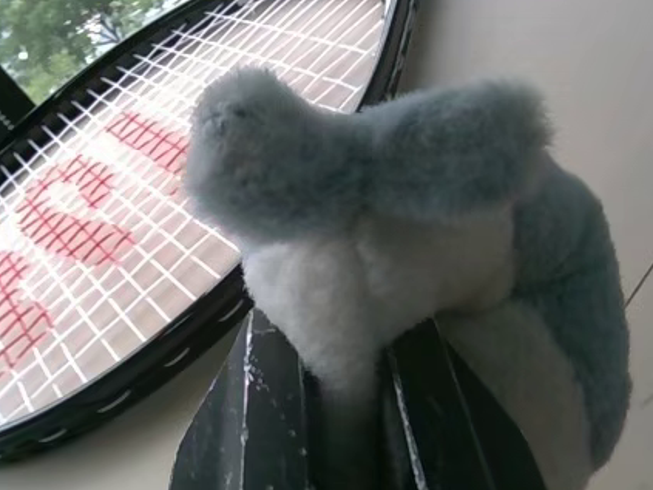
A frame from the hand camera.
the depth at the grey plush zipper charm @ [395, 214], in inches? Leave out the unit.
2.7
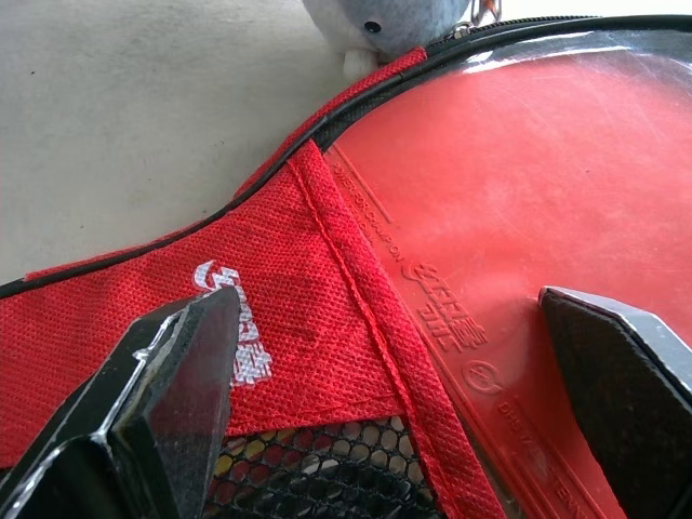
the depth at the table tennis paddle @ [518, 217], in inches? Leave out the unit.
4.5
